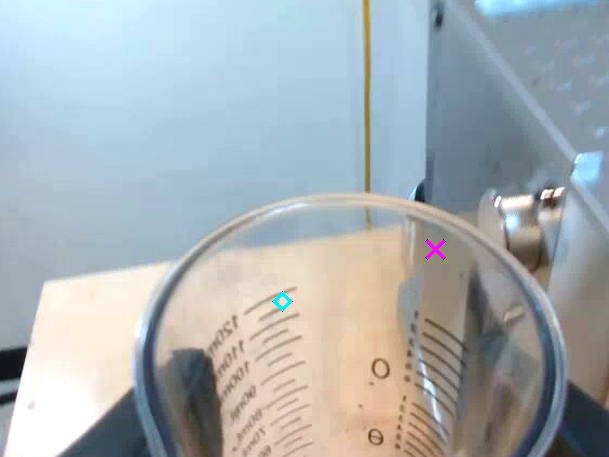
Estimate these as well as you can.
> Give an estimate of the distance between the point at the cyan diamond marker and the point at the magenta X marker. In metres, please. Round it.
Approx. 0.03m
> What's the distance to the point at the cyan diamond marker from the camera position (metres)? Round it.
Approx. 0.11m
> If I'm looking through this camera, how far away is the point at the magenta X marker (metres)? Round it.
Approx. 0.10m
